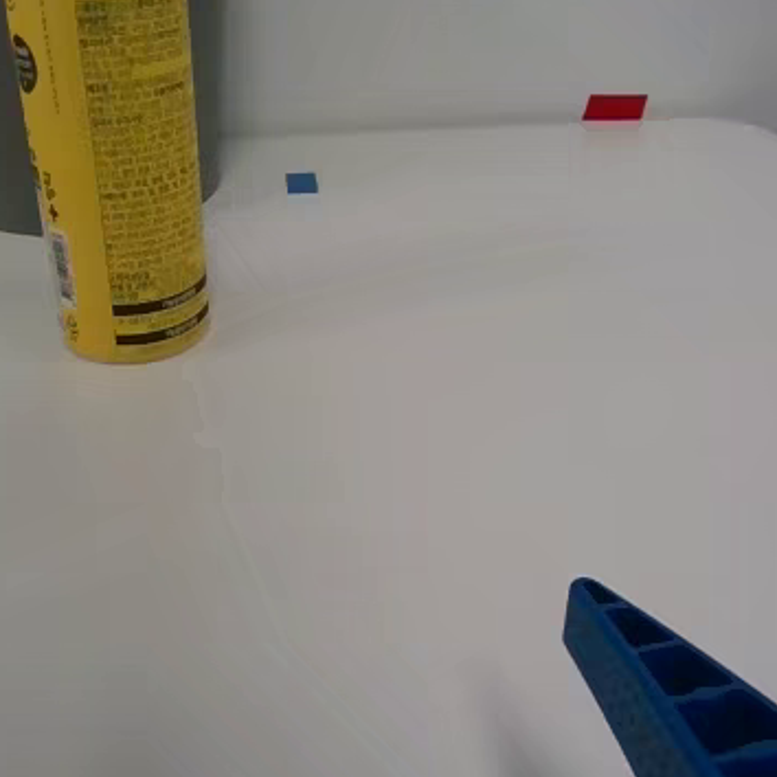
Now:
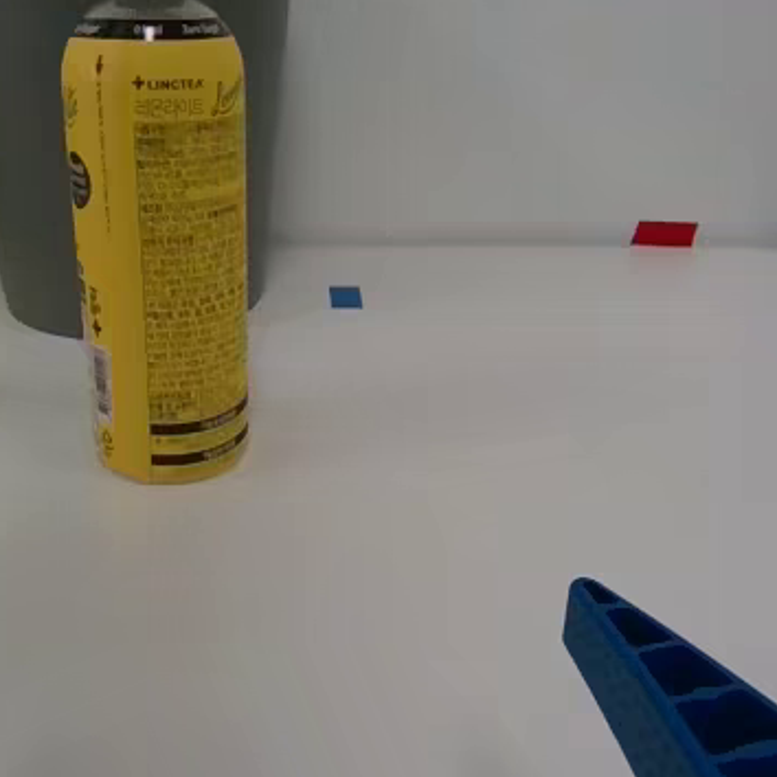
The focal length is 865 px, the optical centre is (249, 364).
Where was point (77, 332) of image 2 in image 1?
[36, 226]
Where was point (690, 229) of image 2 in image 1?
[640, 102]
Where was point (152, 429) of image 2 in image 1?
[114, 310]
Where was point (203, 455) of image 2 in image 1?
[165, 333]
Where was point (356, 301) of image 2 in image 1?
[312, 187]
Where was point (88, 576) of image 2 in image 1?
[62, 450]
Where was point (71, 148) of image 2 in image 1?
[13, 31]
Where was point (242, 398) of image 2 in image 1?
[201, 276]
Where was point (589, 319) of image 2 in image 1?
[540, 191]
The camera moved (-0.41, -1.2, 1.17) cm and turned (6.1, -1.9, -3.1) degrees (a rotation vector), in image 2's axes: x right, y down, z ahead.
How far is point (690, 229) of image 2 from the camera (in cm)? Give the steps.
In image 1: (640, 102)
Lens distortion: small
Corrected for the turn = (640, 102) rotated by (-6.1, 1.9, 3.1) degrees = (676, 218)
Shift in x = 676 - 690 = -14 px
Pixels from centre = 676 - 249 = 427 px
Depth = (focal length * move right - pixels from centre * move ahead) / shift = (865 * (-0.41) - 427 * 1.17) / (-14) = (-354.65 - 499.59) / (-14) = -854.24 / (-14) = 61.0 cm
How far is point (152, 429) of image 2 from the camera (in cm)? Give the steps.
In image 1: (114, 310)
Lens distortion: small
Corrected for the turn = (114, 310) rotated by (-6.1, 1.9, 3.1) degrees = (144, 396)
Shift in y = 396 - 429 = -33 px
Pixels from centre = 396 - 364 = 32 px
Depth = (focal length * move down - pixels from centre * move ahead) / shift = (865 * (-1.2) - 32 * 1.17) / (-33) = (-1038 - 37.44) / (-33) = -1075.44 / (-33) = 32.6 cm
